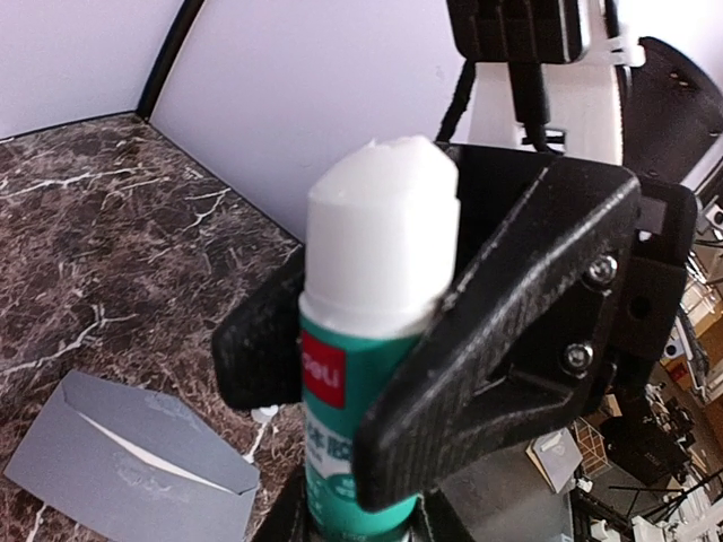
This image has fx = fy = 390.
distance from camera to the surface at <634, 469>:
2.523 m
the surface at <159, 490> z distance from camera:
0.280 m
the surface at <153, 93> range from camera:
0.725 m
